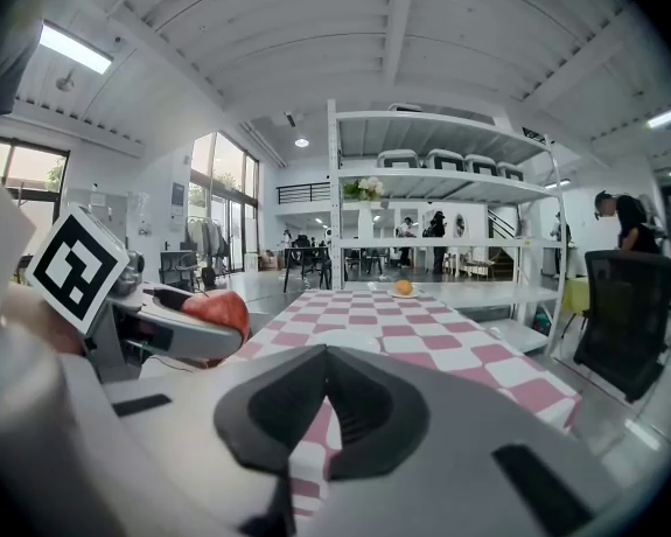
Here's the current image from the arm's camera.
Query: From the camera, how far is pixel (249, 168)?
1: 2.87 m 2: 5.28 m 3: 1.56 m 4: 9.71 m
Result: 2
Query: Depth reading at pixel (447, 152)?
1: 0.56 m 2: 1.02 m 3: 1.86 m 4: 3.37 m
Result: 2
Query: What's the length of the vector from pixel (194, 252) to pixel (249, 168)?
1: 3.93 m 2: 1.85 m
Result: 1
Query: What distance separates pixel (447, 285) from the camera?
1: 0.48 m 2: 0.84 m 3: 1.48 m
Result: 3
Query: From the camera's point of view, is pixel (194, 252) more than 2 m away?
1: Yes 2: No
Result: 1
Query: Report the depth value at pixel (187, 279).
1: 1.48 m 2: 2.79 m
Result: 2
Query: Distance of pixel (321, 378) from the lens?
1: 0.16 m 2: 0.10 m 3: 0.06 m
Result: 2
